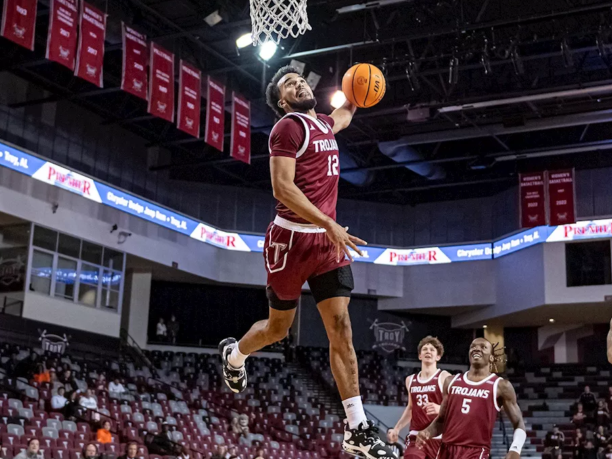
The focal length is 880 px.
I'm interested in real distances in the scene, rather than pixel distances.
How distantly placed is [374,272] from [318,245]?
28991mm

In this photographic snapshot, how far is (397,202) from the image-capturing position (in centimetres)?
3570

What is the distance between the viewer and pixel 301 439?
2456 cm

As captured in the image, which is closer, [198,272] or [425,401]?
[425,401]

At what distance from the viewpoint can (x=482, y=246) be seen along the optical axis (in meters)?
33.0

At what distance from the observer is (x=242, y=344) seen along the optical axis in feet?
19.5

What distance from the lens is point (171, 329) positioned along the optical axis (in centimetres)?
3133

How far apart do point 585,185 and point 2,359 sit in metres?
19.4

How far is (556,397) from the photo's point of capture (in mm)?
30042

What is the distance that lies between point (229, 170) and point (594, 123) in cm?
1286

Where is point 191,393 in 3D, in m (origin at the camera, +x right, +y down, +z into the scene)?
(-3.26, 4.66, 24.99)

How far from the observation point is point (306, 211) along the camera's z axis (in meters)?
5.08

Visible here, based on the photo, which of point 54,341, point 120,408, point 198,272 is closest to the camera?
point 120,408

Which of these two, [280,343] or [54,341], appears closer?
[54,341]

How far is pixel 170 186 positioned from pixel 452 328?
1322 cm

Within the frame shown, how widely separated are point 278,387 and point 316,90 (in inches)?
387

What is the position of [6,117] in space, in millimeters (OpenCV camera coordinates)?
(-8413, -3155, 24945)

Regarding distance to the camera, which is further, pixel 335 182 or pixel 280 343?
pixel 280 343

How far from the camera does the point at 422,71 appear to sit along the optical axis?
904 inches

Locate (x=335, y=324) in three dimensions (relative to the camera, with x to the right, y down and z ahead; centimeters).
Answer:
(17, 57, 524)

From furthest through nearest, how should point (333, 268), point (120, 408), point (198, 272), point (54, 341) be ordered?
point (198, 272), point (54, 341), point (120, 408), point (333, 268)

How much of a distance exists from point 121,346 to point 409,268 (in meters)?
12.3

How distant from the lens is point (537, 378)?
106 ft
